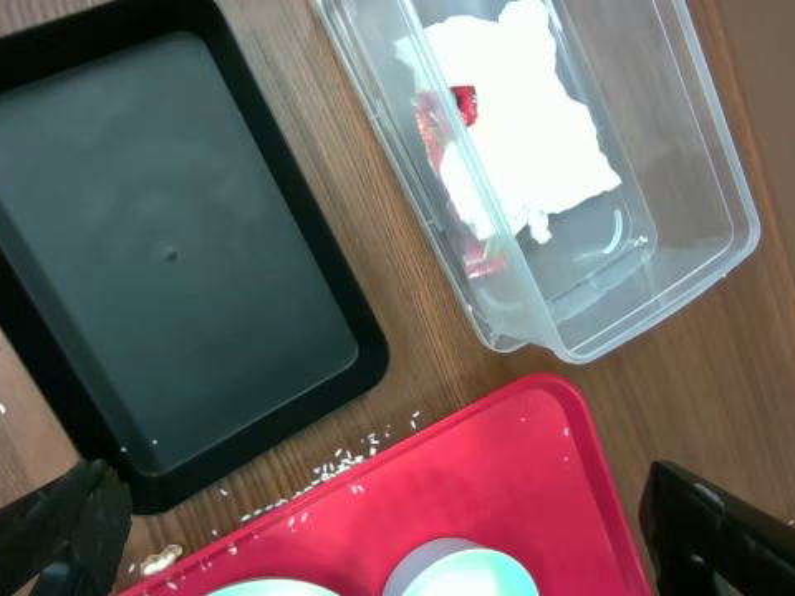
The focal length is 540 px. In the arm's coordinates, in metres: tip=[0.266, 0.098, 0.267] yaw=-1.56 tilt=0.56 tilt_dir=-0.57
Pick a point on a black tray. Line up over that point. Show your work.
Black tray: pixel (83, 139)
Where the gripper would land: (248, 350)
Error right in the picture ≈ -0.101 m
Error up in the picture ≈ 0.131 m
Picture right, in the arm's axes = (cos(yaw), sin(yaw)) = (cos(-1.56), sin(-1.56)) = (0.011, -1.000)
Picture up, in the arm's axes = (-sin(yaw), cos(yaw)) = (1.000, 0.011)
Move = error right × picture right + error up × picture up = -0.101 × (0.011, -1.000) + 0.131 × (1.000, 0.011) = (0.130, 0.102) m
Goal = tip + move = (0.266, 0.098) + (0.130, 0.102) = (0.396, 0.200) m
Length of the move = √(0.130² + 0.102²) = 0.165 m
Lined up before the move (within 0.02 m)? 0.165 ≥ 0.02, so no
